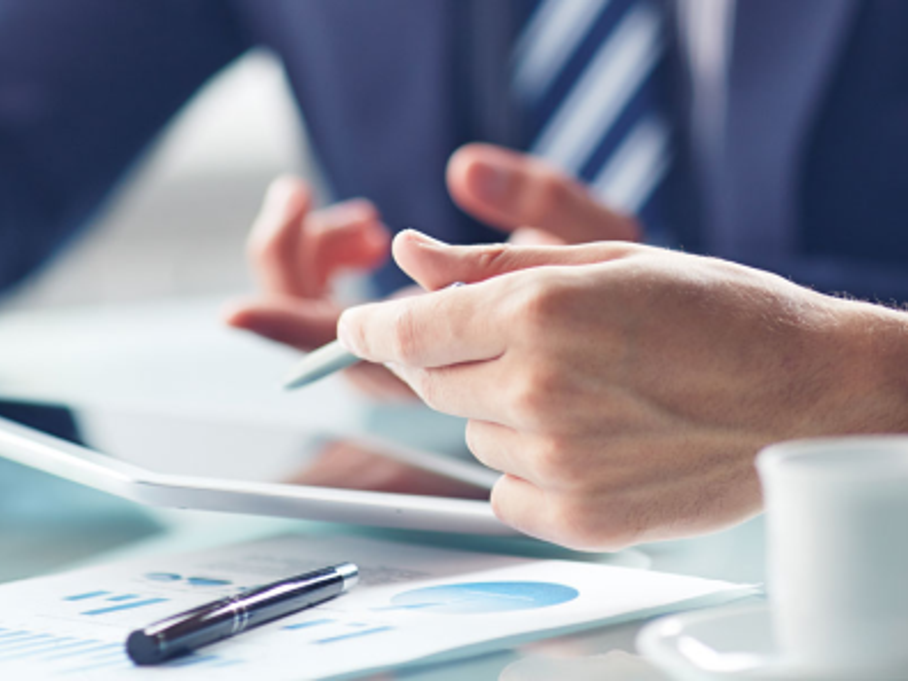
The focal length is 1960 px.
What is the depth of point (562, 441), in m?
0.562
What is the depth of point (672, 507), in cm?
58.2
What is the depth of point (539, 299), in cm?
53.8
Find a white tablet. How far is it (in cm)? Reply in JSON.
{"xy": [202, 459], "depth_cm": 71.8}
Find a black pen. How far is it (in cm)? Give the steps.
Pixel: (237, 613)
Endpoints: (124, 652), (356, 572)
Apparent size = √((356 - 124)² + (652 - 572)²) = 245 px
Physical size ≈ 6.6 cm
Depth = focal length × physical size / apparent size = 1960 × 6.6 / 245 = 52.8 cm
